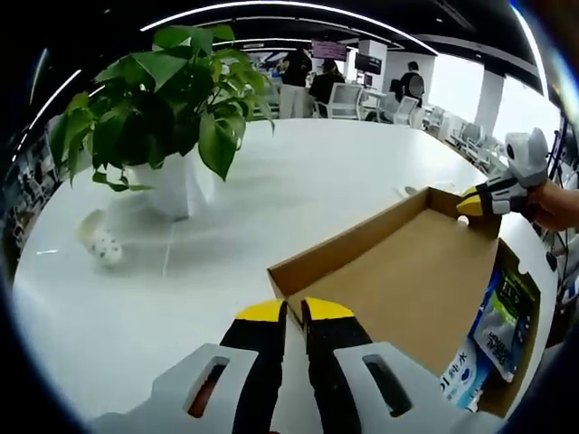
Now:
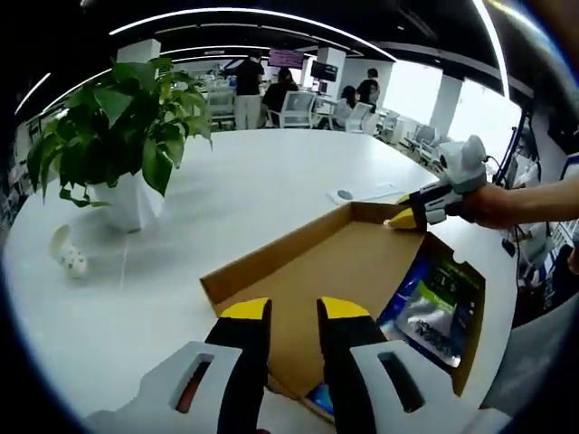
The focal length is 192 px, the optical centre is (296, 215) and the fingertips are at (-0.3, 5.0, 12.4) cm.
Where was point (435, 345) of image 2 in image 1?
[499, 359]
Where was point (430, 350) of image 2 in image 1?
[494, 364]
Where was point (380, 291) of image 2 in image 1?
[462, 296]
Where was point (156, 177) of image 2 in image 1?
[215, 157]
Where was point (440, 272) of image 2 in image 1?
[506, 282]
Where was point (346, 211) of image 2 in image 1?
[420, 198]
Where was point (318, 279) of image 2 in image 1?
[394, 274]
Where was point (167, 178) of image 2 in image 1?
[230, 158]
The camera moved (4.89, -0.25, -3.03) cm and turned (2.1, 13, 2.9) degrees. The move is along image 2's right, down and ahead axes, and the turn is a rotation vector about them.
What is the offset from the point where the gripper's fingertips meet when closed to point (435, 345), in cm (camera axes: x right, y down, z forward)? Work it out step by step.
Match in image 1: (499, 359)
Lens distortion: too large to triangulate
Depth ~ 13.8 cm
Right of the camera ~ 16.3 cm
Down from the camera ~ 15.2 cm
Offset = (right, down, depth) - fingertips = (16.3, 15.2, 13.8) - (-0.3, 5.0, 12.4) = (16.6, 10.2, 1.4) cm
If I closed now, would that point be between the fingertips? no
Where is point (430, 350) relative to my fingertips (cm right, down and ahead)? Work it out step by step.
Match in image 1: (494, 364)
Lens distortion: too large to triangulate
Depth ~ 13.5 cm
Right of the camera ~ 15.2 cm
Down from the camera ~ 15.4 cm
Offset = (right, down, depth) - fingertips = (15.2, 15.4, 13.5) - (-0.3, 5.0, 12.4) = (15.5, 10.4, 1.1) cm
If I closed now, would that point be between the fingertips? no
